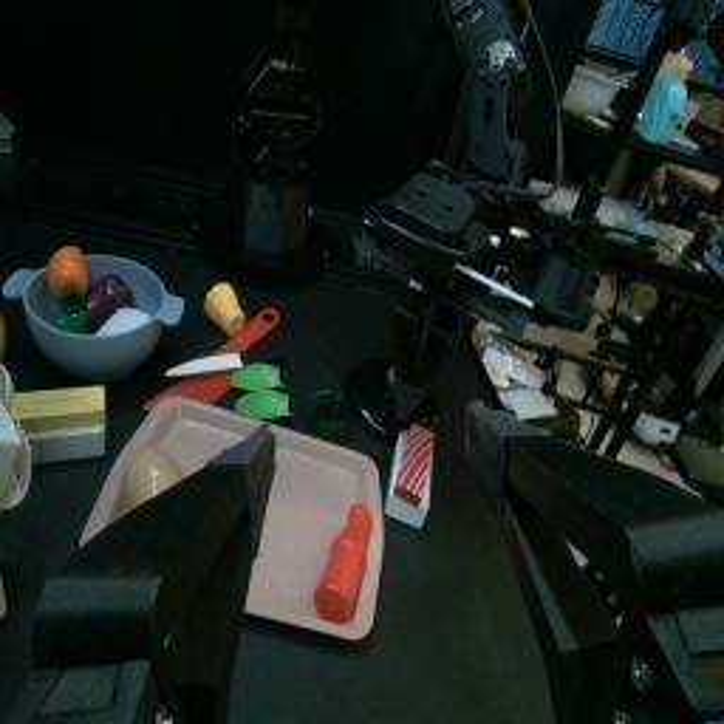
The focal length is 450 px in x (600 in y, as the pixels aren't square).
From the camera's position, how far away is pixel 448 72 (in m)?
0.738

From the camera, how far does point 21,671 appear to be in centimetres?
26.7

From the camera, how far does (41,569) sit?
308 mm

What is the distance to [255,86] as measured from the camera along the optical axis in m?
0.567

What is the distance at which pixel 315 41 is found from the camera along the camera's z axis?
696 mm
